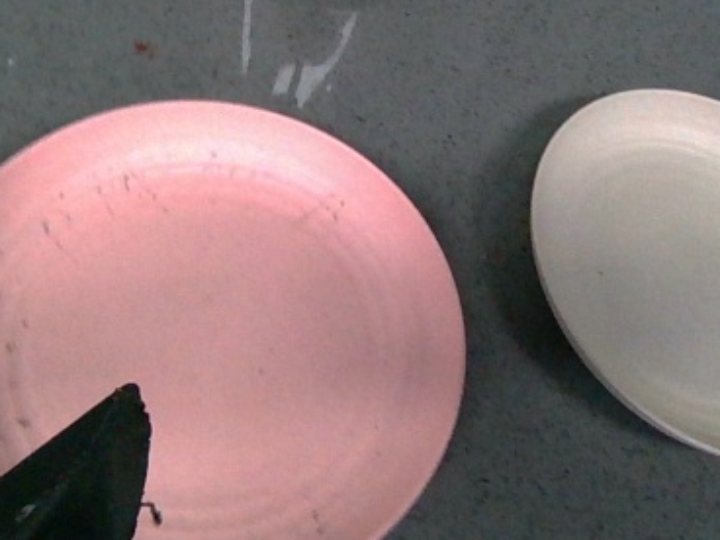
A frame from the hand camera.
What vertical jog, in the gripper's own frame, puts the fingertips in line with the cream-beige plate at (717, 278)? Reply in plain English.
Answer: For the arm to point straight at the cream-beige plate at (717, 278), its up/down shift in the gripper's own frame is 157 millimetres down.
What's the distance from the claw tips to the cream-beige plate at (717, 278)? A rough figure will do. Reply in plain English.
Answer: Straight-line range from the fingertips to the cream-beige plate at (717, 278): 366 millimetres.
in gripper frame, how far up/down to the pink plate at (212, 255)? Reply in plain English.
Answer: The gripper's vertical error to the pink plate at (212, 255), expressed in its own frame, is 115 millimetres down.
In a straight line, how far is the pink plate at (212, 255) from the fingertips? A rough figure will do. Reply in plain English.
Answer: From the end effector fingertips to the pink plate at (212, 255) it is 282 millimetres.
